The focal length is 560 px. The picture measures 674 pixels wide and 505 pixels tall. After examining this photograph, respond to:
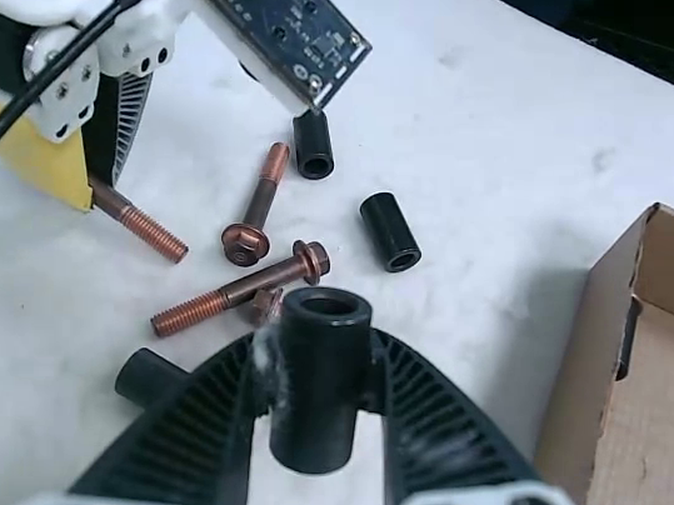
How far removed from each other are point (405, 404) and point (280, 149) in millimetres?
205

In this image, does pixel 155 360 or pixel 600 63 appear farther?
pixel 600 63

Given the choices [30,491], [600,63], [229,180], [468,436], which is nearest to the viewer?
[468,436]

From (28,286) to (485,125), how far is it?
0.260 meters

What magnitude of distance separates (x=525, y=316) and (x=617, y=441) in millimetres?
64

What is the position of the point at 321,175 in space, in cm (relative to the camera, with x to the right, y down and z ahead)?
(-0.8, -3.9, 28.8)

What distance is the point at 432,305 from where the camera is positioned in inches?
10.11

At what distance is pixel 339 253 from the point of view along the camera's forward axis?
0.873 feet

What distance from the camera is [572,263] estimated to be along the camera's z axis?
0.289m

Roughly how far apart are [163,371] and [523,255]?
0.183 metres

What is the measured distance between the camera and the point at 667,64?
0.633m

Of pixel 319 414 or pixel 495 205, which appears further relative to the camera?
pixel 495 205

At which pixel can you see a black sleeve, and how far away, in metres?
[315, 388], 0.119 metres

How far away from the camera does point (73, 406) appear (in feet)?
0.667

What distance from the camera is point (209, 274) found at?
0.807 ft

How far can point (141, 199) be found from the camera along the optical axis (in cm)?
26.3

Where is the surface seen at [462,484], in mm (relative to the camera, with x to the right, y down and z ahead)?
(19, 35, 85)

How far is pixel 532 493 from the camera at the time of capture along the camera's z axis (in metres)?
0.080
